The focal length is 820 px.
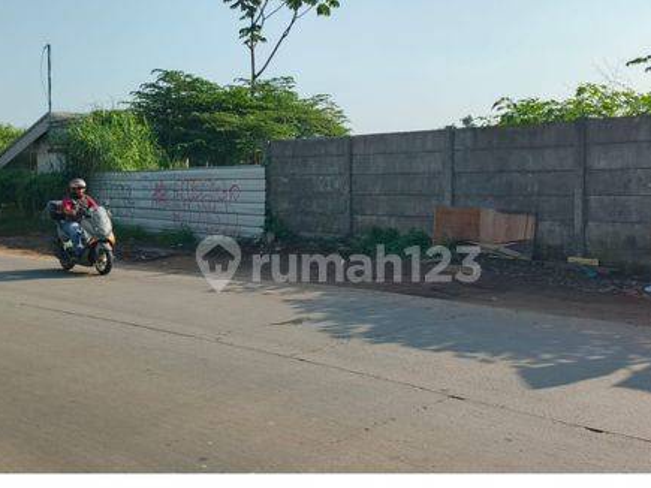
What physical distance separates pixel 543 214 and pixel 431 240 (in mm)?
2088

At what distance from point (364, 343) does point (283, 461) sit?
3.24 metres

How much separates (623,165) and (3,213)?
2082cm

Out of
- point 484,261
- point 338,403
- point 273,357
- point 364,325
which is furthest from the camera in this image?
point 484,261

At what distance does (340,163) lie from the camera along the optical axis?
52.0 feet

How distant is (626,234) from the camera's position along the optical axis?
38.5 feet

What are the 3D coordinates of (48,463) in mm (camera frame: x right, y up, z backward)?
(-1532, -1214, -4528)

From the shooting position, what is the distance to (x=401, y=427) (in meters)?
5.07

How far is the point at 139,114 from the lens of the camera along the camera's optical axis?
26.9 metres

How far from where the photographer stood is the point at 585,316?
915 centimetres

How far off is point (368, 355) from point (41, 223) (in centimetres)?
1953

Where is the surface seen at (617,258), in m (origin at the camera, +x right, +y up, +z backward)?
(4.25, -0.21, -11.86)

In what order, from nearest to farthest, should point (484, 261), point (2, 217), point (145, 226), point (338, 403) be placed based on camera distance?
point (338, 403)
point (484, 261)
point (145, 226)
point (2, 217)

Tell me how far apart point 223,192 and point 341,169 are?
356cm

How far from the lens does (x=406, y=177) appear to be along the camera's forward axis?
14668 millimetres

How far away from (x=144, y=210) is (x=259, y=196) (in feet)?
15.3

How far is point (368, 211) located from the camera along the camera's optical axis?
15.3 metres

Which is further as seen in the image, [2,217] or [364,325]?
[2,217]

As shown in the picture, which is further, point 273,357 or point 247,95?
point 247,95

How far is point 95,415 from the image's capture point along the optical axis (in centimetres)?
541

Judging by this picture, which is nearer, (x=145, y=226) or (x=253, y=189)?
(x=253, y=189)

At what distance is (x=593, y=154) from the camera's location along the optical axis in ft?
39.8

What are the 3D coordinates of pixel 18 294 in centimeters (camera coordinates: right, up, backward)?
(-410, -67, -1101)
